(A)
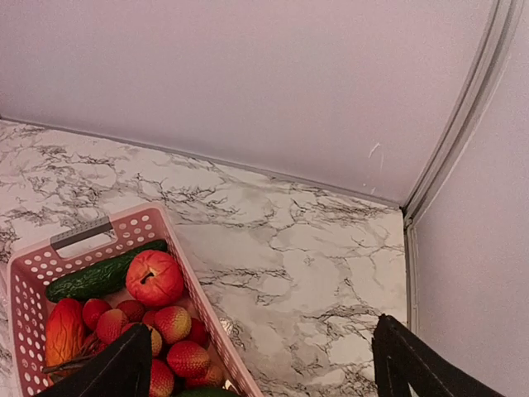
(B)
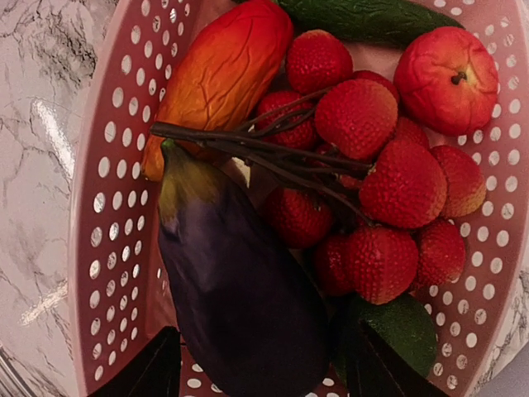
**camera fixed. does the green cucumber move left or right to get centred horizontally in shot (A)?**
right

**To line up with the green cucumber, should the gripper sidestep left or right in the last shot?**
right

